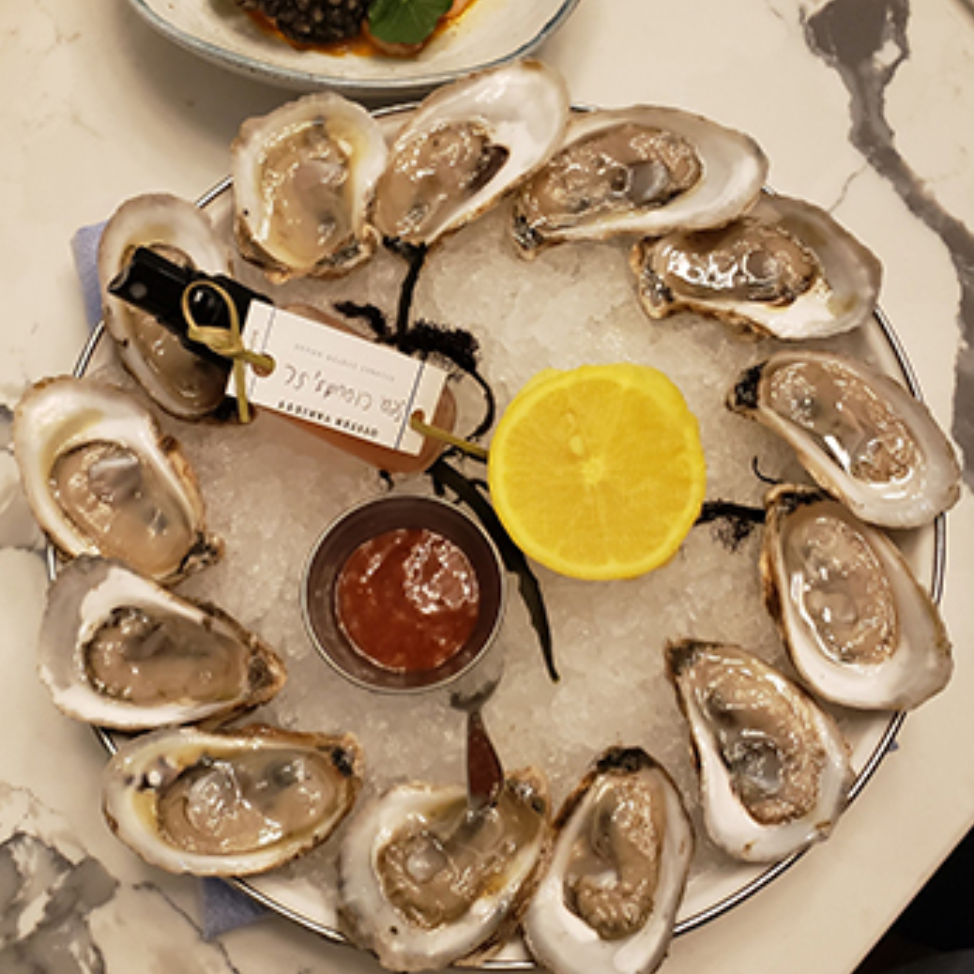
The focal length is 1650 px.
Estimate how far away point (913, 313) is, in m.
0.628
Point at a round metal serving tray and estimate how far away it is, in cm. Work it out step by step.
Location: (733, 874)
Edges: (108, 747), (935, 595)
Size in pixels = √((935 − 108)² + (747 − 595)²) = 841 px
Actual size ≈ 26.8 cm
Depth = focal length × actual size ÷ size in pixels = 1650 × 26.8 ÷ 841 = 52.6 cm
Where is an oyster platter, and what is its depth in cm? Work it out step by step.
Location: (581, 668)
Edges: (23, 406), (944, 651)
Size in pixels = √((944 − 23)² + (651 − 406)²) = 953 px
Actual size ≈ 32.1 cm
Depth = focal length × actual size ÷ size in pixels = 1650 × 32.1 ÷ 953 = 55.6 cm
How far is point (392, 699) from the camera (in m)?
0.553
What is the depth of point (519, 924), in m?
0.520
